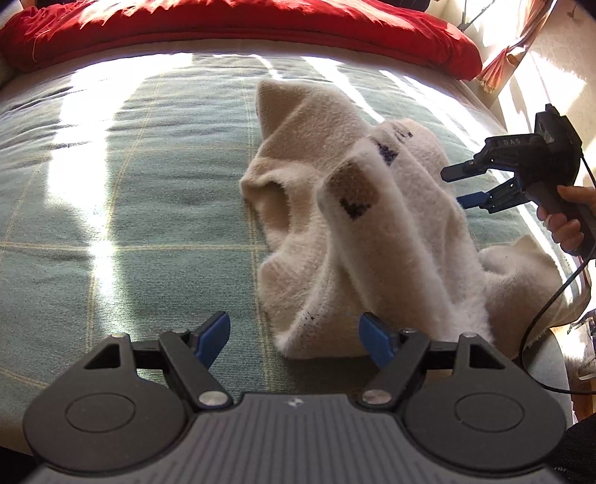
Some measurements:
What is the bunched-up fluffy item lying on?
A bed
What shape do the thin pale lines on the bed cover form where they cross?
The crossing lines form large rectangles, like a grid.
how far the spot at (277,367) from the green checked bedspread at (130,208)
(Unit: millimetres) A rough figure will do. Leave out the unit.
217
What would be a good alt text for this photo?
A crumpled cream fluffy garment lies on a sunlit bed, with a black and blue gripper in front and a hand holding another at the right.
